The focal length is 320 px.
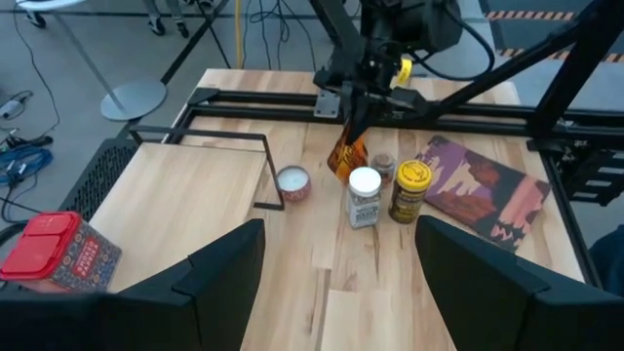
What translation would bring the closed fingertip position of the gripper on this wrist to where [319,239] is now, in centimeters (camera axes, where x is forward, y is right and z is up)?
(40.6, -0.2, -8.0)

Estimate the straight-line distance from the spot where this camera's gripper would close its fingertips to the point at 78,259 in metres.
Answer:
0.31

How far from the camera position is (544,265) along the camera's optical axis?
0.47m

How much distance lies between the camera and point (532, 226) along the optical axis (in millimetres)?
506

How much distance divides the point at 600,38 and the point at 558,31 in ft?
0.17

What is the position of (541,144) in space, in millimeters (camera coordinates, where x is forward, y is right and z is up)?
(599, 435, 65)

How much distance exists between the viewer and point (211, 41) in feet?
7.82

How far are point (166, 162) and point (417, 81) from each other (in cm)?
58.9

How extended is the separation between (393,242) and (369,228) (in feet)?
0.15

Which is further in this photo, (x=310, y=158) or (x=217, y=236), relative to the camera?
(x=310, y=158)

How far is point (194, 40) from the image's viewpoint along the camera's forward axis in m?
2.36

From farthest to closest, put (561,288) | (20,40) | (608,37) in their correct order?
(20,40) → (608,37) → (561,288)

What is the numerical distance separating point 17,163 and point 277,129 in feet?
5.76

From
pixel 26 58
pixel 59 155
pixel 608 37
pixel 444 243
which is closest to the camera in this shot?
pixel 444 243

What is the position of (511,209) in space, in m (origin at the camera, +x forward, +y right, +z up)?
(0.515, 0.323, -0.050)

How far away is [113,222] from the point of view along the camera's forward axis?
1.265 ft

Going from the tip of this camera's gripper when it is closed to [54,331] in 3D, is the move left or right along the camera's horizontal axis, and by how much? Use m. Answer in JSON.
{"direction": "left", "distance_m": 0.040}

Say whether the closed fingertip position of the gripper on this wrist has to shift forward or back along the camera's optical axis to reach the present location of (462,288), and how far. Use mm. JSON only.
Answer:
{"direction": "back", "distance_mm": 30}

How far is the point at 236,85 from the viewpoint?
78.3cm

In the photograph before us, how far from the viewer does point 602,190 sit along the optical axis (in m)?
0.68

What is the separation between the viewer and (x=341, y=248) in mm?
504

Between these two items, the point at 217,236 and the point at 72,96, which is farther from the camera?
the point at 72,96

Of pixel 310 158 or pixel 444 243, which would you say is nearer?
pixel 444 243

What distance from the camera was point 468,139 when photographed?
0.63 meters

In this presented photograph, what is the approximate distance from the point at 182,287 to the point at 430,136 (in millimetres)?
643

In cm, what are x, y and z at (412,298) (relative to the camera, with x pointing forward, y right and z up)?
(45.0, 14.1, -17.2)

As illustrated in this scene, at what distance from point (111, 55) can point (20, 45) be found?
0.84 m
